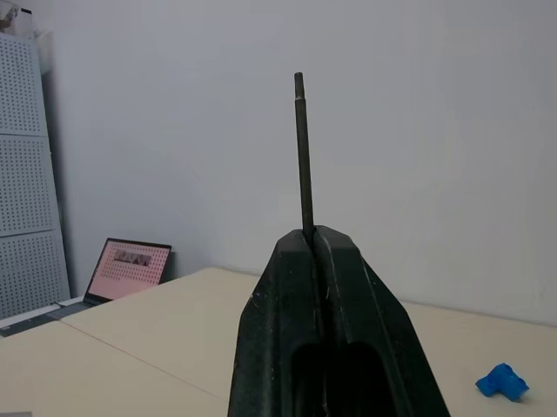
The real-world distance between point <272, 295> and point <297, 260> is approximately 1 cm.
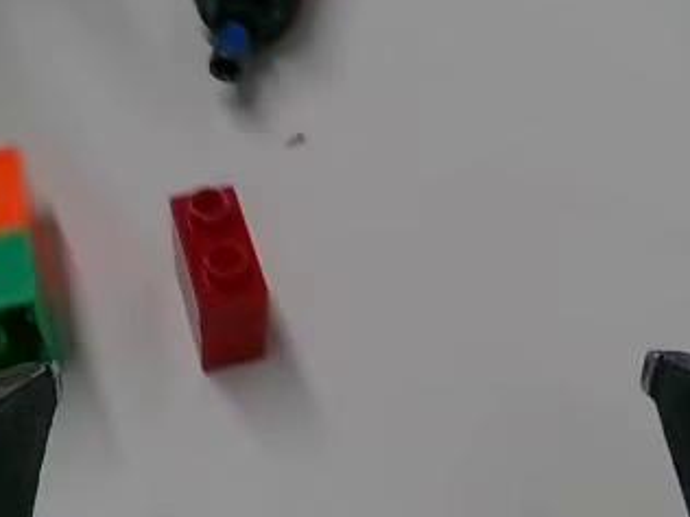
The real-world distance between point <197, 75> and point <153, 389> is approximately 10 cm.
